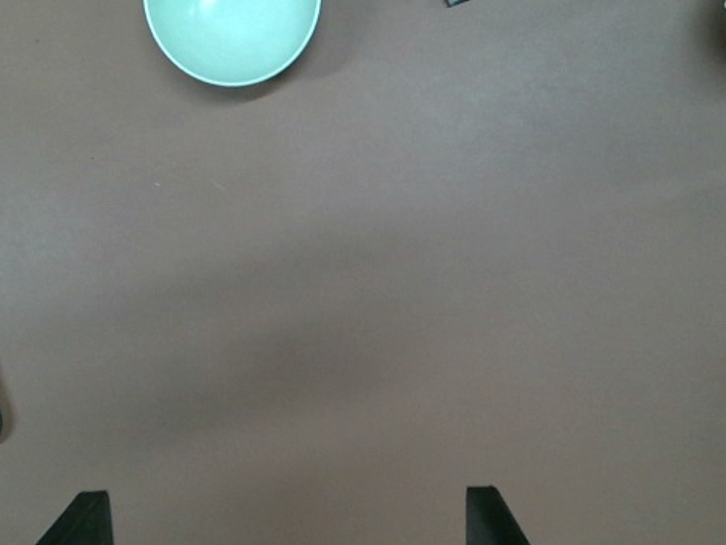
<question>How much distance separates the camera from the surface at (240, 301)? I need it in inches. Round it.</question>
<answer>21 in</answer>
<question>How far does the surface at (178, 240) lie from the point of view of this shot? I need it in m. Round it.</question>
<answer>0.53 m</answer>
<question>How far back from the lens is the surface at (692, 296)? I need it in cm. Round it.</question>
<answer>52 cm</answer>
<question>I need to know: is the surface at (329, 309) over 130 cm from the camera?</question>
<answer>No</answer>
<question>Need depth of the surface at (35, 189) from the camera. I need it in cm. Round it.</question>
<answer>53 cm</answer>
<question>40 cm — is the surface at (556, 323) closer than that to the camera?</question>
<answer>No</answer>
